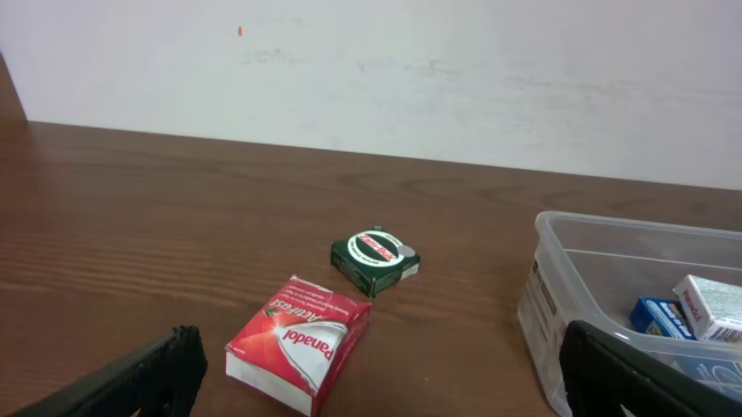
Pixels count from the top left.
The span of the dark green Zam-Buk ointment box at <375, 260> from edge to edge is 6 cm.
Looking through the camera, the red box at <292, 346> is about 25 cm away.
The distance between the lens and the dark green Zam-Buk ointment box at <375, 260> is 35 cm.
